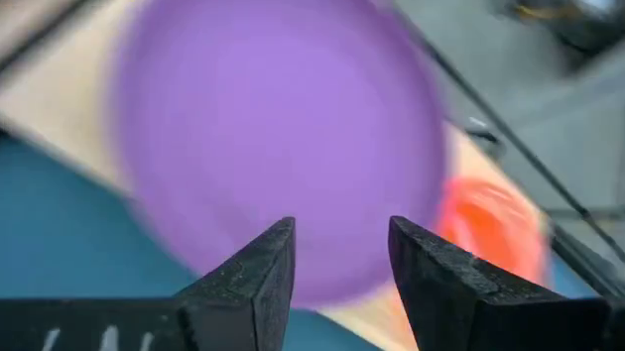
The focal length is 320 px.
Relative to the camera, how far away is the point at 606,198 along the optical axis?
2148mm

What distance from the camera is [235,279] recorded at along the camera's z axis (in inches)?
2.54

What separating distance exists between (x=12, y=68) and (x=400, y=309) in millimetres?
270

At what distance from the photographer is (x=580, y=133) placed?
2.117 metres

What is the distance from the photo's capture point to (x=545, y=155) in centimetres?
191.5

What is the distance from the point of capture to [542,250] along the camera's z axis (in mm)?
312

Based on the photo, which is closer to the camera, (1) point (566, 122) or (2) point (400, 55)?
(2) point (400, 55)

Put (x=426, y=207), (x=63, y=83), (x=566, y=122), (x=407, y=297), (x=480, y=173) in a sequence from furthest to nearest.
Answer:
(x=566, y=122) > (x=480, y=173) > (x=426, y=207) > (x=63, y=83) > (x=407, y=297)

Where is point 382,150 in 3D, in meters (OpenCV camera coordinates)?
(0.048, -0.017, 0.220)

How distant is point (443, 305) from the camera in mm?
71

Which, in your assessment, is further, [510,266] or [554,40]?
[554,40]

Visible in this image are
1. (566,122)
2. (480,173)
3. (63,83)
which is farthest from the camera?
(566,122)

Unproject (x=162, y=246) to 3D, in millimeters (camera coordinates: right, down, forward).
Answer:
(-96, 46, 205)

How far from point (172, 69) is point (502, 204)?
286 millimetres

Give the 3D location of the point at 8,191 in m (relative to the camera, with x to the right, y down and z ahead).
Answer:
(-0.167, 0.009, 0.176)

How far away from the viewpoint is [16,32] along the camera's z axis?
0.570 feet

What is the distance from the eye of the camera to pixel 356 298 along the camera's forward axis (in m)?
0.172

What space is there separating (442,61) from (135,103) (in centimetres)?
175.5

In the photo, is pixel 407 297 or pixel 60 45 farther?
pixel 60 45

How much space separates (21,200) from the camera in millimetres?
178

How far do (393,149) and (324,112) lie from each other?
0.184 ft

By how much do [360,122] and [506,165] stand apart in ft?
6.051

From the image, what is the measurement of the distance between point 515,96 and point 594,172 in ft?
2.904
